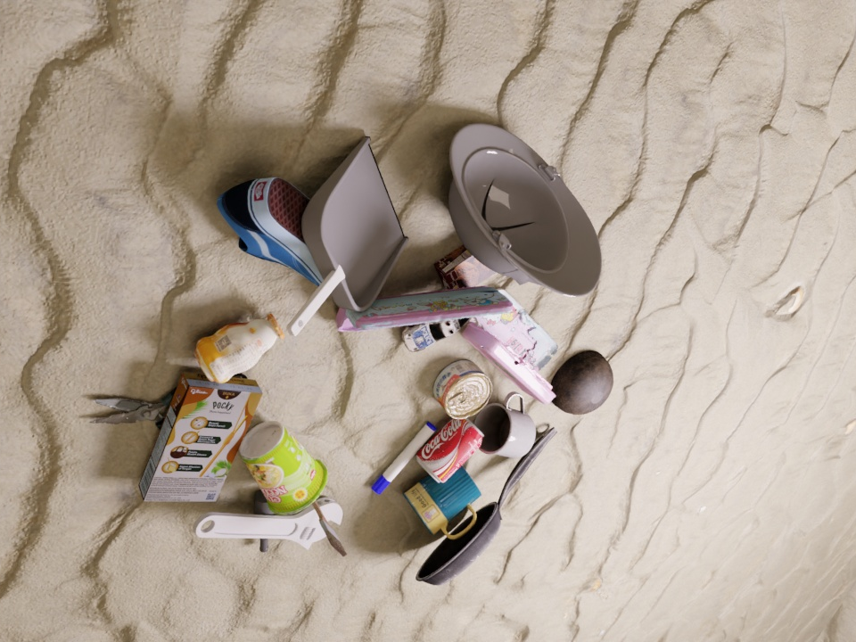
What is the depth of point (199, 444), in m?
1.06
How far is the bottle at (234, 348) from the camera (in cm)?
103.3
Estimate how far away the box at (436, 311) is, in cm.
108.6
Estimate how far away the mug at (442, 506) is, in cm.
135.4
